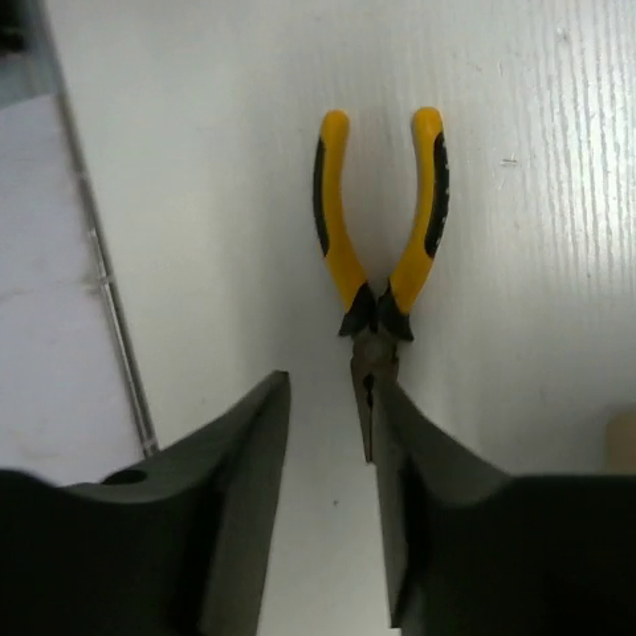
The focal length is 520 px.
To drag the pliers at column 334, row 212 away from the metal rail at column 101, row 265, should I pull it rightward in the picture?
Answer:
yes
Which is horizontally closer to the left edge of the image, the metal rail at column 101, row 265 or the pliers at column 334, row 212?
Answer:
the metal rail
